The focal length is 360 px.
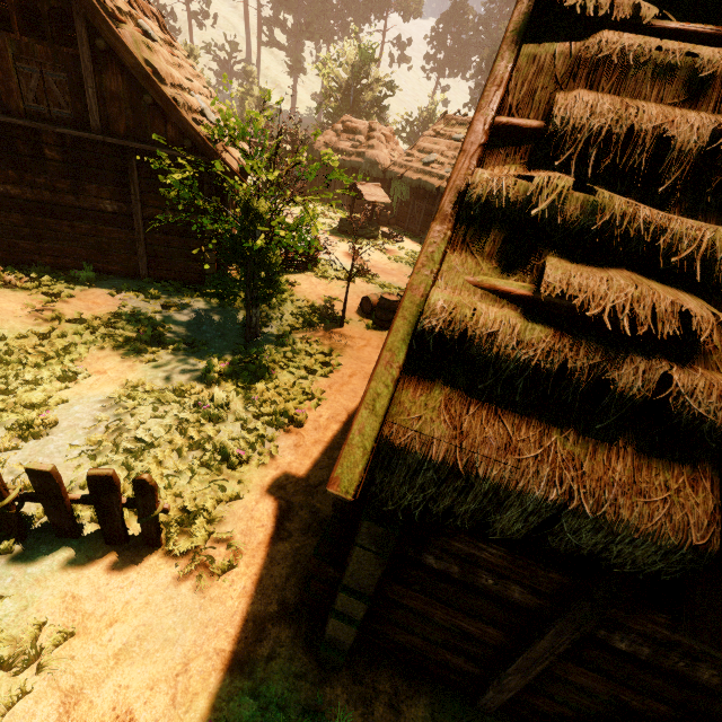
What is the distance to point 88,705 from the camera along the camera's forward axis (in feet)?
11.2

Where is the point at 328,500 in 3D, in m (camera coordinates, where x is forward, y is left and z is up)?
(5.86, 0.52, -2.26)

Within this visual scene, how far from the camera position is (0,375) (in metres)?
6.87

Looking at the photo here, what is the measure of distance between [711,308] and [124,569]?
6.25m

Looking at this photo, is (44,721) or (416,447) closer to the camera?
(416,447)

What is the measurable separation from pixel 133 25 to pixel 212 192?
17.7 ft

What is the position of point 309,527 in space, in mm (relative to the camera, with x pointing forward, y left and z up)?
(5398, 768, -2488)

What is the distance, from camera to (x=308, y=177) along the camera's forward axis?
8.70 metres

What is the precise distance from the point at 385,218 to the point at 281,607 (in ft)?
84.7

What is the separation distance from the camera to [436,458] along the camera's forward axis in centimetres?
222

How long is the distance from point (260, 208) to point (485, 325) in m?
7.26

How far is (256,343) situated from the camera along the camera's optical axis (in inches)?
384

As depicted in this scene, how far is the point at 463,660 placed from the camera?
379 cm

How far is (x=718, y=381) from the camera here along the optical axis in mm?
2072

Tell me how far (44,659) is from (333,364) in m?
6.85

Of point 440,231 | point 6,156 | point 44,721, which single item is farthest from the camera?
point 6,156

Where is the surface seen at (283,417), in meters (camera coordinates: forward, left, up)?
(6.96, 1.49, -1.10)

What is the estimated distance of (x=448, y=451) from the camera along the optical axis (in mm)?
2211

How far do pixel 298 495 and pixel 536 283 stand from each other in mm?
4819

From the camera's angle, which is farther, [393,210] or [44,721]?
[393,210]

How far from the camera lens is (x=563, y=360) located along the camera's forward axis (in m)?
2.17

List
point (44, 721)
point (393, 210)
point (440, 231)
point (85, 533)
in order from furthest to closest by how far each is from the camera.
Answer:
point (393, 210), point (85, 533), point (44, 721), point (440, 231)

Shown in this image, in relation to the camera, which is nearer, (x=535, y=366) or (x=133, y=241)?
(x=535, y=366)
